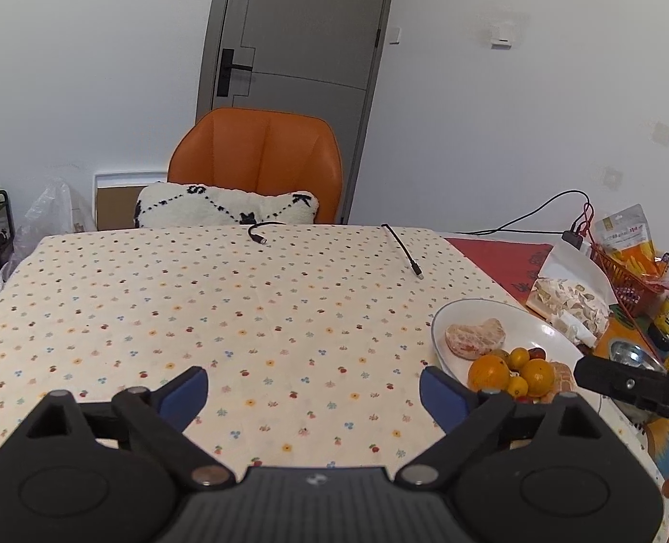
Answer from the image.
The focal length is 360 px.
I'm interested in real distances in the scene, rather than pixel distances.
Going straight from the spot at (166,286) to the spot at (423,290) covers 13.1 inches.
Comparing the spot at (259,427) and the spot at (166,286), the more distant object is the spot at (166,286).
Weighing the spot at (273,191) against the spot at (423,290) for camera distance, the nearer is the spot at (423,290).
